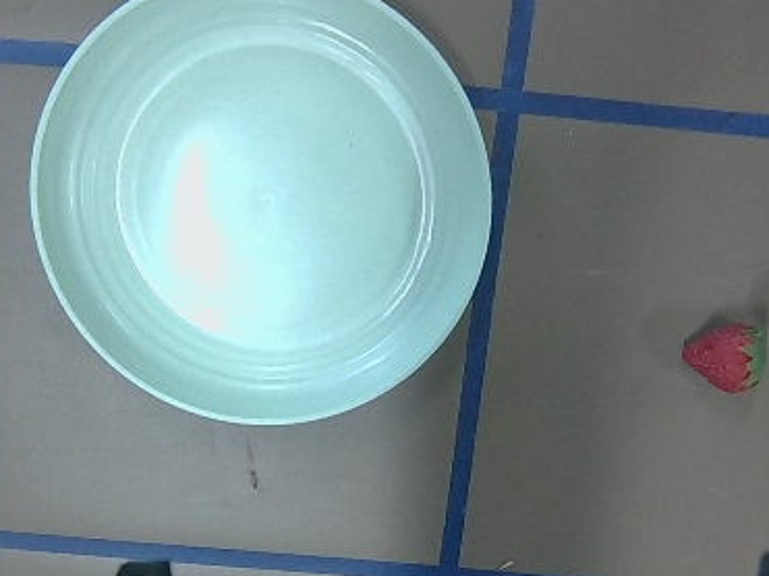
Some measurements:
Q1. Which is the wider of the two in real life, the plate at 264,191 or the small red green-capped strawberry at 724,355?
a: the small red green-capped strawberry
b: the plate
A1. b

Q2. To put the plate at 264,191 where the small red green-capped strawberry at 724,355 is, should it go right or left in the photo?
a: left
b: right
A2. b

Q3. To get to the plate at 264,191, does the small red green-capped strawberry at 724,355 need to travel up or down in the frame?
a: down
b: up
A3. b

